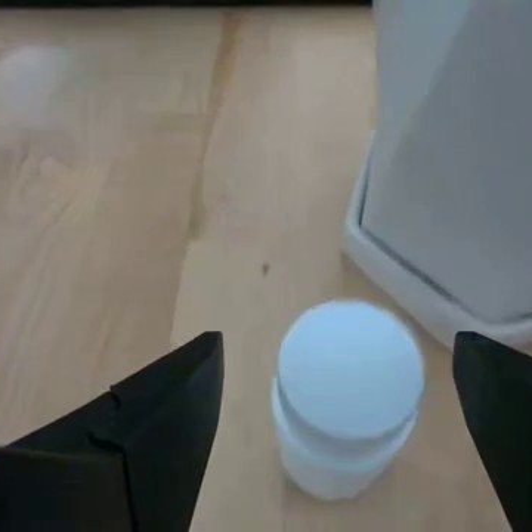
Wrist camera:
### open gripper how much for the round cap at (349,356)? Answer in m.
Roughly 0.035m.

